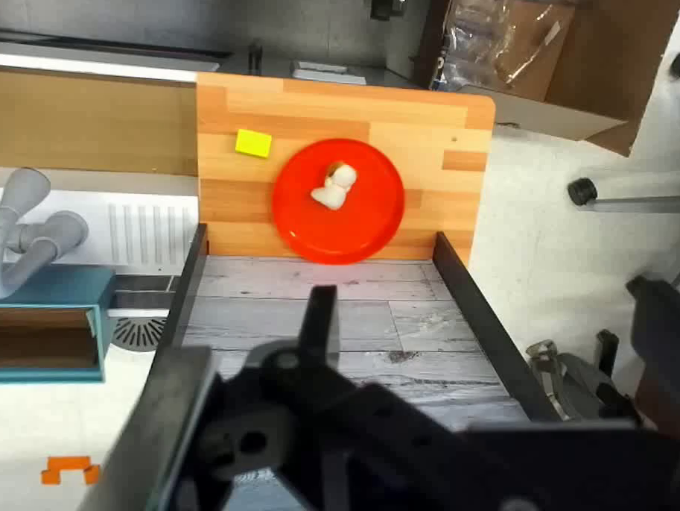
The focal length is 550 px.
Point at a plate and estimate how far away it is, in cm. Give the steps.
Position in the image: (371, 224)
Opposite edges: (272, 201), (404, 201)
Span in the image = 404 - 272 = 132 px
Actual span ≈ 18.1 cm
Depth = focal length × actual span / span in the image = 550 × 18.1 / 132 = 75.4 cm
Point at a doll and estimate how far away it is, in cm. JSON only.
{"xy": [336, 186], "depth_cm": 72.4}
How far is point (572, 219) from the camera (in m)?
1.413
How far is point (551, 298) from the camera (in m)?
1.501
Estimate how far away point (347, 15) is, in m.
1.224
